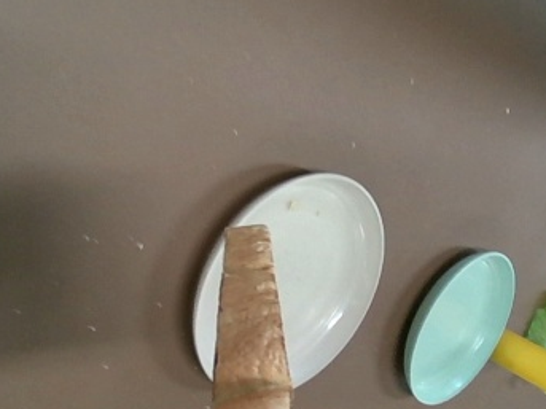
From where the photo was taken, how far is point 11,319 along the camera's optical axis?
0.383m

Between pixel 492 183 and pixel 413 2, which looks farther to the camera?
pixel 492 183

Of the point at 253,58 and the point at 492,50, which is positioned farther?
the point at 492,50

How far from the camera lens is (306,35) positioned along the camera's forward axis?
45.9cm

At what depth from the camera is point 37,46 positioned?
0.340 metres

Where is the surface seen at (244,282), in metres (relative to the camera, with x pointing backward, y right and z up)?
(-0.184, -0.008, -0.023)

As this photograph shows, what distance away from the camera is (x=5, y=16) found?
32.6 centimetres

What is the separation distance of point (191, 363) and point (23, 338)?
0.476 feet

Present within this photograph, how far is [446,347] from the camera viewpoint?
0.760 meters

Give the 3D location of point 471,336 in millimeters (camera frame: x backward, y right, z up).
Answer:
(-790, 260, -173)

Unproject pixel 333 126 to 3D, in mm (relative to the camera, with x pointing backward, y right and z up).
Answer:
(-508, 50, 64)

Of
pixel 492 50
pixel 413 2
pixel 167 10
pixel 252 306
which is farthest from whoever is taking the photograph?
pixel 492 50

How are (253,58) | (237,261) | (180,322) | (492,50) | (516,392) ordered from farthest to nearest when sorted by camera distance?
(516,392), (492,50), (180,322), (253,58), (237,261)

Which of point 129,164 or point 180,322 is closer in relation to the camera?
point 129,164

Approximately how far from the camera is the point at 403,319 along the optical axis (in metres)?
0.682

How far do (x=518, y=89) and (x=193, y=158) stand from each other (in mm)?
422

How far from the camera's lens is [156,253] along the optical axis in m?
0.437

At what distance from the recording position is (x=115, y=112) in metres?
0.382

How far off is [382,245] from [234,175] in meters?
0.173

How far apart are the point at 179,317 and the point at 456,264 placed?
1.182 ft

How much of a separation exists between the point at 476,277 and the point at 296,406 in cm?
28.7

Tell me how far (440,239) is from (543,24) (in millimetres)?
261

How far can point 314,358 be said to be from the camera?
1.829 feet
